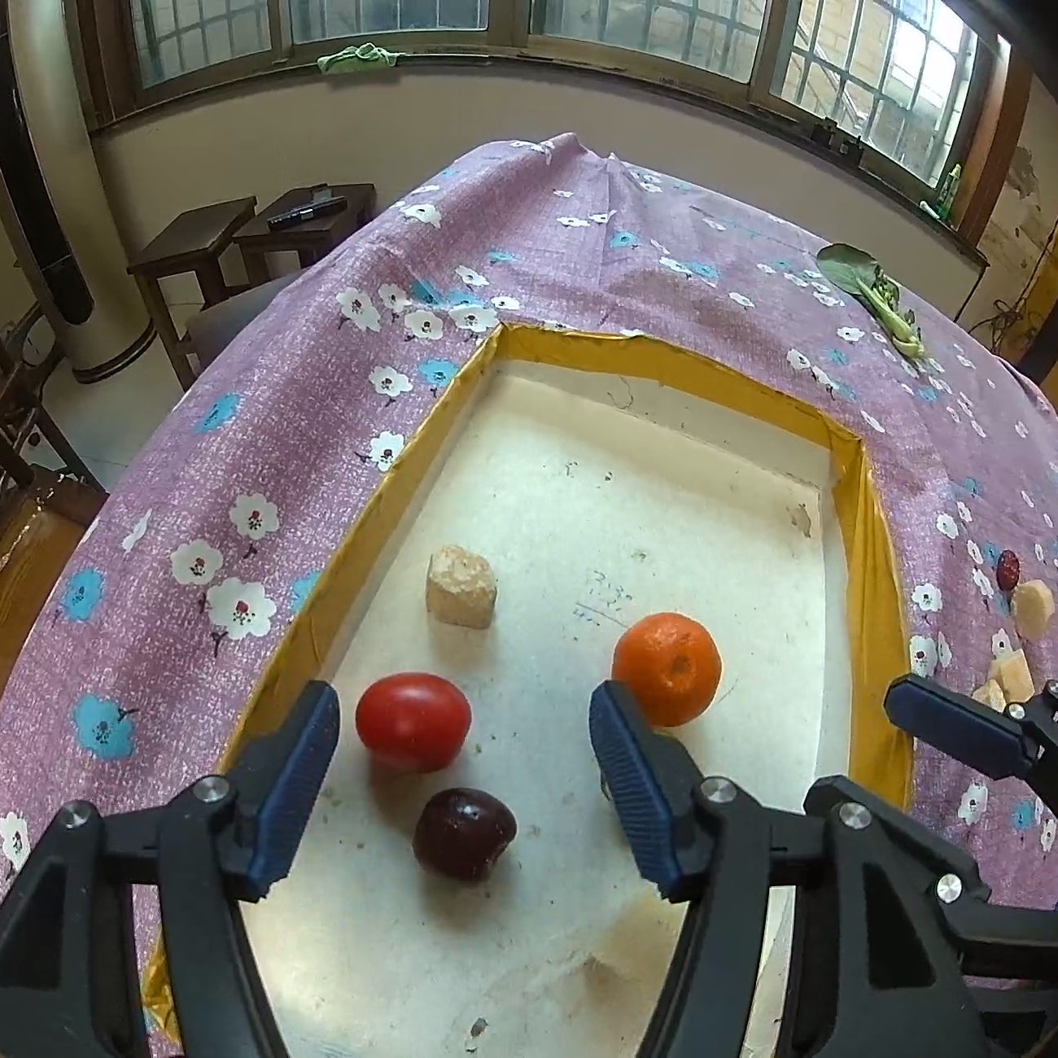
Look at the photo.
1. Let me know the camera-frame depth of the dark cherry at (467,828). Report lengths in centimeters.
11.9 cm
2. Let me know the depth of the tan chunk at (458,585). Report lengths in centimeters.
15.8 cm
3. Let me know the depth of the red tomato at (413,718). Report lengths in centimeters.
13.0 cm
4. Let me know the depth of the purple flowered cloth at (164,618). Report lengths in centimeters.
15.0 cm
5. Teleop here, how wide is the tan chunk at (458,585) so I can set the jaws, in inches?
0.9 in
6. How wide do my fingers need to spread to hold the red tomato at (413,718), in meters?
0.032 m
